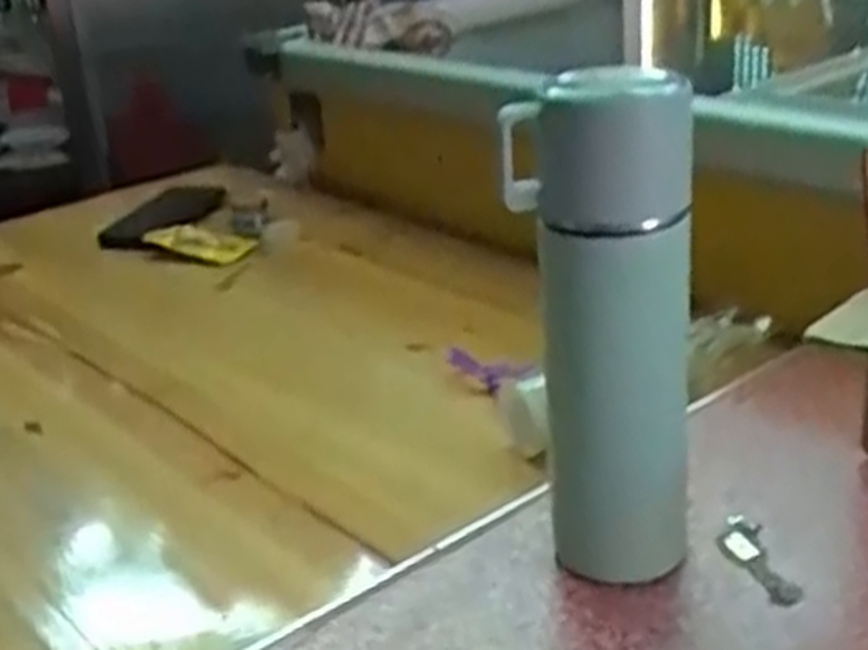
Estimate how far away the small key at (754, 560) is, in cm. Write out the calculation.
Edges: (726, 522), (802, 597)
True size ≈ 5.3 cm
Size in pixels = sqrt((802 - 726)^2 + (597 - 522)^2) = 107 px
Focal length ≈ 1120 px
Depth = focal length * true size / size in pixels = 1120 * 5.3 / 107 = 55.5 cm
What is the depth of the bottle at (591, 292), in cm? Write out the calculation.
Edges: (594, 68), (594, 581)
True size ≈ 24.0 cm
Size in pixels = 581 - 68 = 513 px
Depth = focal length * true size / size in pixels = 1120 * 24.0 / 513 = 52.4 cm
